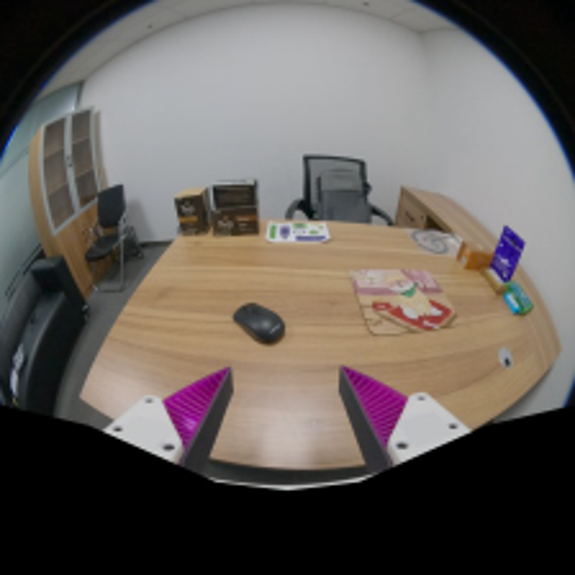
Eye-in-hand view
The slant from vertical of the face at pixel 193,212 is 0°.
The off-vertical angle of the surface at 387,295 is 89°.
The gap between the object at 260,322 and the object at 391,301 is 164 mm.
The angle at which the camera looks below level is 41°.
